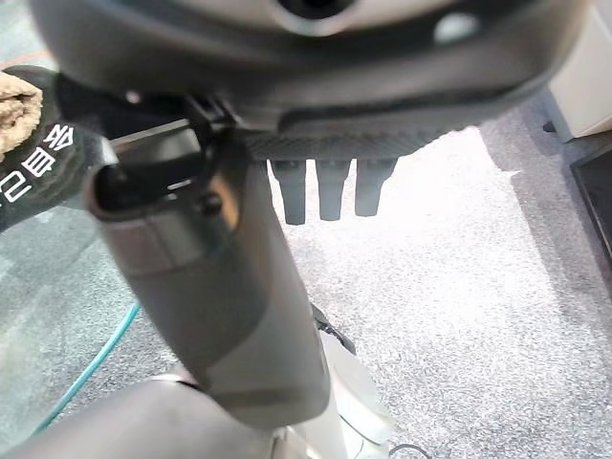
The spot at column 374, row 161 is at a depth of 3.4 inches.
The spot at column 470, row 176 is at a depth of 24.6 inches.
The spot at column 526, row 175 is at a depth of 24.6 inches.
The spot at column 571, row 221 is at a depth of 23.6 inches.
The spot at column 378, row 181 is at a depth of 4.2 inches.
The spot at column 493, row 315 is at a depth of 21.7 inches.
